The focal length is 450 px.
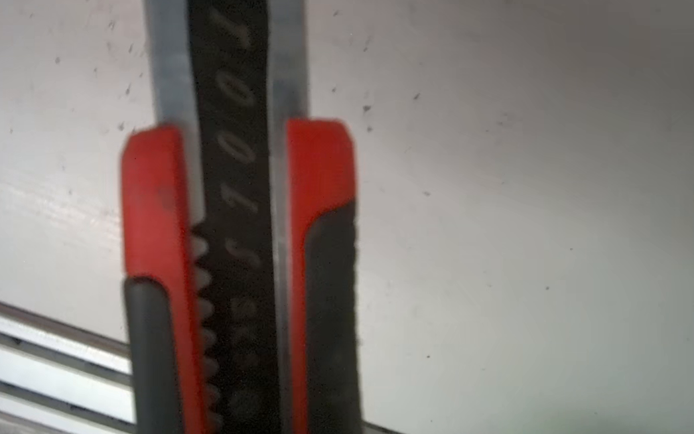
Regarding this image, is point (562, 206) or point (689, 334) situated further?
point (689, 334)

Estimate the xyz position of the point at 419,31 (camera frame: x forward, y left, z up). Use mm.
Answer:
(230, -33, 84)

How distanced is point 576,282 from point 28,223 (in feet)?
0.999

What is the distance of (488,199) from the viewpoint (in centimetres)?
25.6

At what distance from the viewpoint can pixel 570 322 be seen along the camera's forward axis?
280mm

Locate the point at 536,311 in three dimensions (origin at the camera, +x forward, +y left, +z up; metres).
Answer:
(0.275, -0.103, -0.050)

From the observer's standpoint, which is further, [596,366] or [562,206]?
[596,366]

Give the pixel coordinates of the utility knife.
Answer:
(237,193)

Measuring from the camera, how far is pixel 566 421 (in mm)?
296

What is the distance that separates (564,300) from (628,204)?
57mm

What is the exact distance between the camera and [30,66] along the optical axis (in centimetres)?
20.0

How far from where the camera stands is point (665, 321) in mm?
289

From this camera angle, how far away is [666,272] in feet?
0.924

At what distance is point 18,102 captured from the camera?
203mm

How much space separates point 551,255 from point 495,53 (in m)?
0.106

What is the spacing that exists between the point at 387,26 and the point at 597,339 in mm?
204

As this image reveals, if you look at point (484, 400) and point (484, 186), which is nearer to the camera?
point (484, 186)

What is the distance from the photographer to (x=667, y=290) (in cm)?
28.5
